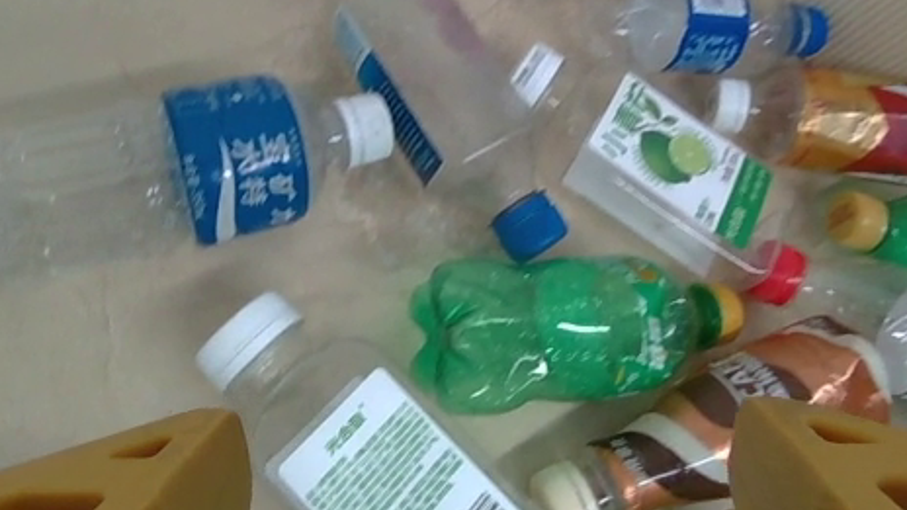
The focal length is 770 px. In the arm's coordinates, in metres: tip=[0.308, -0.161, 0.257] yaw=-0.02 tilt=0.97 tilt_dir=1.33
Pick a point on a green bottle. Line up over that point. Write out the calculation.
Green bottle: pixel (573, 327)
Going straight down, the gripper lands at: (303, 506)
Error right in the picture ~ 0.096 m
Error up in the picture ~ 0.067 m
Picture right, in the arm's axes = (cos(yaw), sin(yaw)) = (cos(-0.02), sin(-0.02)) = (1.000, -0.020)
Picture up, in the arm's axes = (-sin(yaw), cos(yaw)) = (0.020, 1.000)
Move = error right * picture right + error up * picture up = 0.096 * (1.000, -0.020) + 0.067 * (0.020, 1.000) = (0.097, 0.065) m
New position = tip + move = (0.308, -0.161) + (0.097, 0.065) = (0.405, -0.096) m
Length of the move = sqrt(0.097**2 + 0.065**2) = 0.117 m
Lined up already (within 0.02 m)? 0.117 >= 0.02, so no
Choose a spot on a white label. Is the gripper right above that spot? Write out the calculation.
White label: pixel (388, 475)
Going straight down, the gripper lands at: (303, 506)
Error right in the picture ~ 0.029 m
Error up in the picture ~ 0.012 m
Picture right, in the arm's axes = (cos(yaw), sin(yaw)) = (cos(-0.02), sin(-0.02)) = (1.000, -0.020)
Picture up, in the arm's axes = (-sin(yaw), cos(yaw)) = (0.020, 1.000)
Move = error right * picture right + error up * picture up = 0.029 * (1.000, -0.020) + 0.012 * (0.020, 1.000) = (0.029, 0.011) m
New position = tip + move = (0.308, -0.161) + (0.029, 0.011) = (0.337, -0.150) m
Length of the move = sqrt(0.029**2 + 0.011**2) = 0.031 m
Lined up (within 0.02 m)? 0.031 >= 0.02, so no
